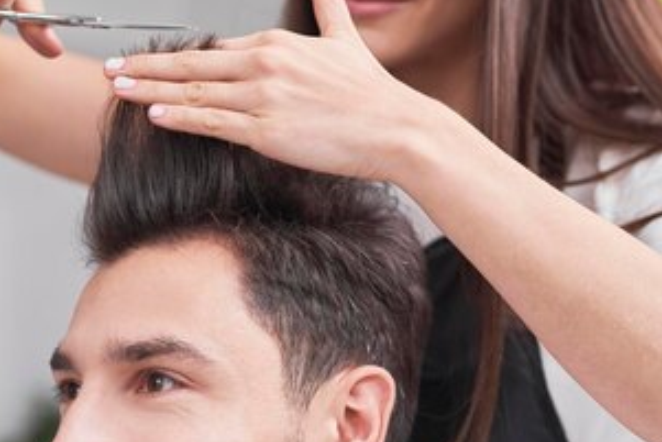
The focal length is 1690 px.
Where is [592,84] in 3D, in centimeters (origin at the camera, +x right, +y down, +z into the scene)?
(25, -13, 160)

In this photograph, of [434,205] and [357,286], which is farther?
[357,286]

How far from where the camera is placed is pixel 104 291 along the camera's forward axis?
4.65 feet

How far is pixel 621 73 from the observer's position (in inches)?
62.4

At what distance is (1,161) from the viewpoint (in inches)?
255

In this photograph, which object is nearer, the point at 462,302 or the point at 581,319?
the point at 581,319

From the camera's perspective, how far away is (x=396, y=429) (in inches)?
59.9

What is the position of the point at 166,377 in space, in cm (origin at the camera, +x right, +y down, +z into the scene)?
(-13, 12, 135)

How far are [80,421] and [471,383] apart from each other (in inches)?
16.3

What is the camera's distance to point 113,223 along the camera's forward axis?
1.46 meters

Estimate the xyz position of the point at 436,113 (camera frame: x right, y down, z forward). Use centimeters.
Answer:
(7, -7, 113)

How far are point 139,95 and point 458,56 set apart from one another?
1.86 ft

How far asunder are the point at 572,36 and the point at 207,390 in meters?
0.52

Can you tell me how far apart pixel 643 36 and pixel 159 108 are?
1.95ft

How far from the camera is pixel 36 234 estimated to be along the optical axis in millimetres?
6585

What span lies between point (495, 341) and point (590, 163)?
20 cm

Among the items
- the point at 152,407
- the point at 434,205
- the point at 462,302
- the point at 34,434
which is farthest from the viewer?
the point at 34,434

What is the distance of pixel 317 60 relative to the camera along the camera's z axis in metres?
1.12

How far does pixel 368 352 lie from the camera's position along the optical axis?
57.1 inches

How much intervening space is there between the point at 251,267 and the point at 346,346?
0.35 ft

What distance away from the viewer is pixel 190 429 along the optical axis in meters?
1.32

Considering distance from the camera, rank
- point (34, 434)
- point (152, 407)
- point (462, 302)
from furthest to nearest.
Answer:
point (34, 434), point (462, 302), point (152, 407)

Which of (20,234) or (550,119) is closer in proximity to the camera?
(550,119)
